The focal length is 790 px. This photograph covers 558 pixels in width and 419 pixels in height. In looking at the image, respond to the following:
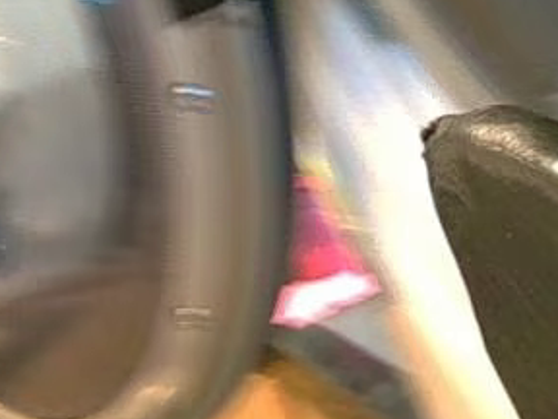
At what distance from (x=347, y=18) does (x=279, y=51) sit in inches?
0.94

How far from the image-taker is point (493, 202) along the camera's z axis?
0.298 feet

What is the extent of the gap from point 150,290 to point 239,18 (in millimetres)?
112

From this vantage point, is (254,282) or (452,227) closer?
(452,227)

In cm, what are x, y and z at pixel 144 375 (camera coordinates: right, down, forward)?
(-5.5, 6.6, 31.8)

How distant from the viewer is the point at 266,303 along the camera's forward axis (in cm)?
28.5

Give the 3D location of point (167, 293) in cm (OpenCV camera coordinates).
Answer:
(-4.2, 3.1, 29.6)

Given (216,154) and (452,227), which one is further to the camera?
(216,154)

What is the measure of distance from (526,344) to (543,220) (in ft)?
0.049

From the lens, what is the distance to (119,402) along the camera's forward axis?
332mm

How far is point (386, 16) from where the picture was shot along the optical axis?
239mm

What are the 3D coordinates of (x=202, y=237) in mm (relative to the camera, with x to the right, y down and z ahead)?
(-27, 10, 275)

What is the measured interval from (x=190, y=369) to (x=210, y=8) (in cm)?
13.9

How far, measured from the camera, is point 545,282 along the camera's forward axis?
0.083m

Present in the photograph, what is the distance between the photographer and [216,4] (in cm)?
24.4

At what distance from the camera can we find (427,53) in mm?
236

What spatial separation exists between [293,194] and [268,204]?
1.1 centimetres

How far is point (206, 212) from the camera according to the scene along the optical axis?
0.270m

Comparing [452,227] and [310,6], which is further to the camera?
[310,6]

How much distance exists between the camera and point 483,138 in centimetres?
9.1
